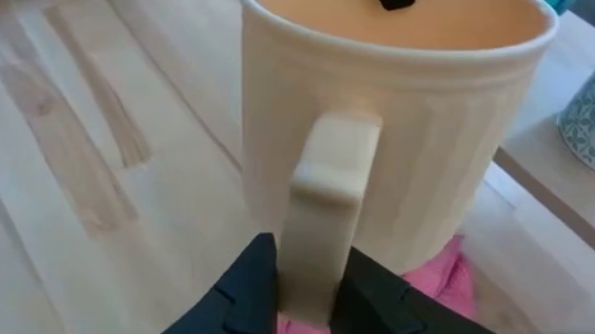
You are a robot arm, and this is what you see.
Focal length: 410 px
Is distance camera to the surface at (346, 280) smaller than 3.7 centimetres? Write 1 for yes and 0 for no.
0

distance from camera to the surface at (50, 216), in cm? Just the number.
32.8

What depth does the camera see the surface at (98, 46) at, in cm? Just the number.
44.0

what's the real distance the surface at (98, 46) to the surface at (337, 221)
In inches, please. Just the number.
17.7

